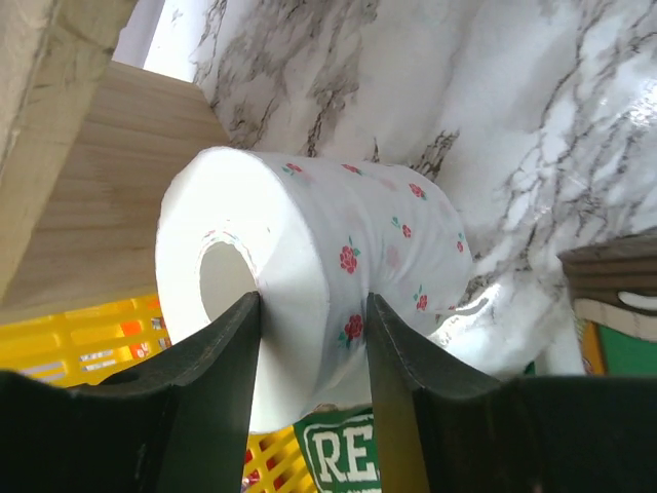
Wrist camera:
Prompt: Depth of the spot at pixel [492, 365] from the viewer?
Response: Around 25.1 cm

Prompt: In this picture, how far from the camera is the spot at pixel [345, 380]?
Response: Around 14.6 cm

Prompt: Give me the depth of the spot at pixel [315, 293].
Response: Around 12.7 cm

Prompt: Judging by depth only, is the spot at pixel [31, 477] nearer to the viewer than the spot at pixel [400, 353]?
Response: Yep

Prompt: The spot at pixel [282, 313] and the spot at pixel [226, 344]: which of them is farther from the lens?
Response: The spot at pixel [282, 313]

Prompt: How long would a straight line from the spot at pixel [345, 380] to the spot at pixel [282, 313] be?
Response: Around 3.5 cm

